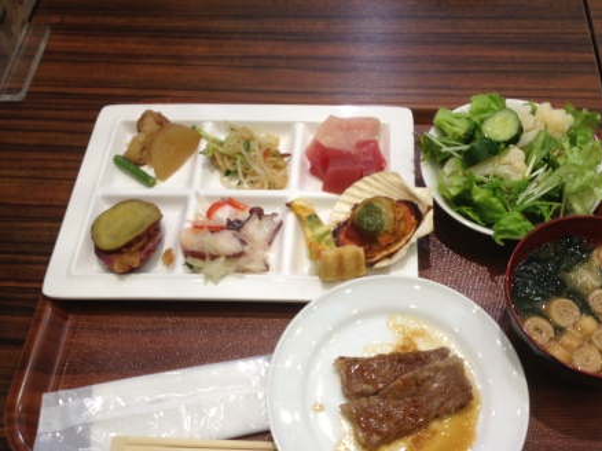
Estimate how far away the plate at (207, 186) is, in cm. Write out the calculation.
Edge pixels: (77, 179), (415, 184)
True size ≈ 28.4 cm
Size in pixels = √((415 - 77)² + (184 - 179)²) = 338 px
Focal length ≈ 700 px
Depth = focal length · true size / size in pixels = 700 · 28.4 / 338 = 58.8 cm
